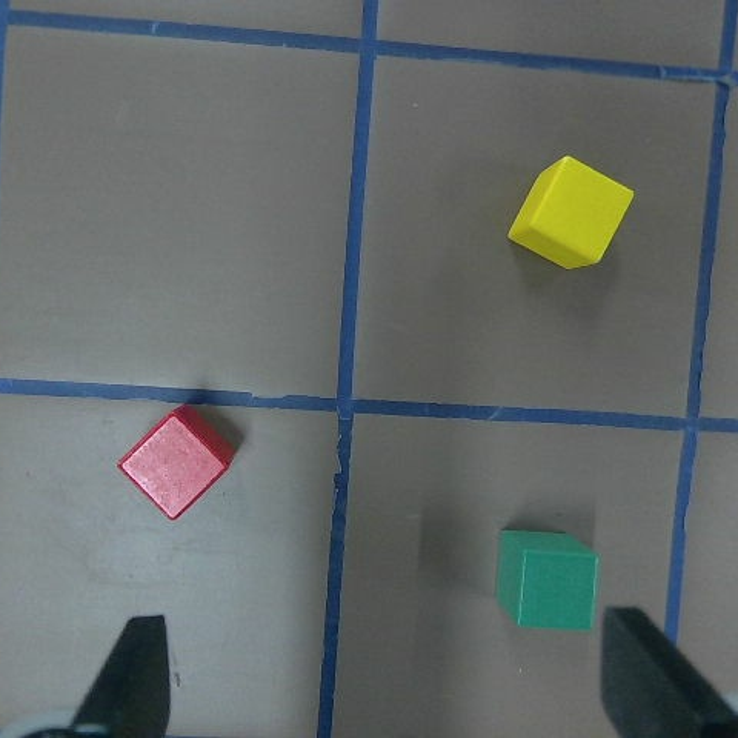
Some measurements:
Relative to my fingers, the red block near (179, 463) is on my left.
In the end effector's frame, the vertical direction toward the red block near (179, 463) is down.
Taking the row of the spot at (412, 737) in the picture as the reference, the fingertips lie above it.
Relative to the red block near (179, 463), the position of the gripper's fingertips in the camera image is lower.
